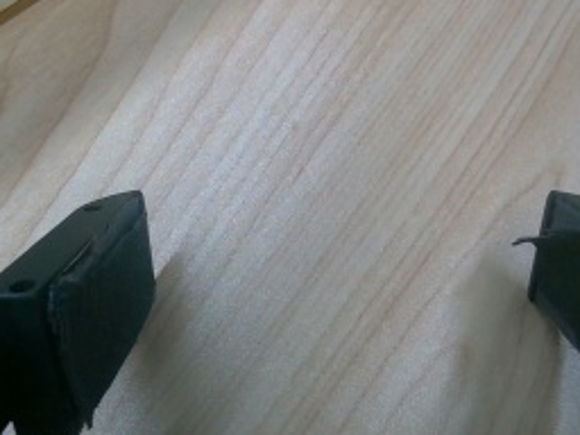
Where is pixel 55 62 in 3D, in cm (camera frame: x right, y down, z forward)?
(-6.1, -4.0, 13.0)

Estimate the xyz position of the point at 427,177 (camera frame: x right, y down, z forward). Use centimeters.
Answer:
(3.2, -0.9, 11.2)

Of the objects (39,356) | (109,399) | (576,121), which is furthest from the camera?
(576,121)

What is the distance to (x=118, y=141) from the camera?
0.119 meters

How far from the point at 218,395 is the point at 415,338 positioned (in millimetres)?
40

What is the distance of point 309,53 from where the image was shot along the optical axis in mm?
130

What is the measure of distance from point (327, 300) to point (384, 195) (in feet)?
0.091

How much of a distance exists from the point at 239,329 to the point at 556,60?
10.6 centimetres

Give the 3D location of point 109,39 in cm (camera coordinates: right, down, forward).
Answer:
(-4.8, -4.7, 13.4)

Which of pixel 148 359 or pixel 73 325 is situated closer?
pixel 73 325

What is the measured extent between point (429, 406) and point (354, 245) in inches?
1.39

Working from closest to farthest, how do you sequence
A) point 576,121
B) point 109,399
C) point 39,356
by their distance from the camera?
point 39,356 → point 109,399 → point 576,121

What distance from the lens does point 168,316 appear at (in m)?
0.100

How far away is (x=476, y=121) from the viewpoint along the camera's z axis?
11.9 centimetres

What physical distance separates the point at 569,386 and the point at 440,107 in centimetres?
6.8

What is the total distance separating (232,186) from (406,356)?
0.173 feet

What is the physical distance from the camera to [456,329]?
3.81 inches

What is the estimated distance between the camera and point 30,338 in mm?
61

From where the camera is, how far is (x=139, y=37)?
0.134m

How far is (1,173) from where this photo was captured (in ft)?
0.380

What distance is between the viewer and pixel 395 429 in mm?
89

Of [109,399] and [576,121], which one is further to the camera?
[576,121]

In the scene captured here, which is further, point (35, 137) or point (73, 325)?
point (35, 137)
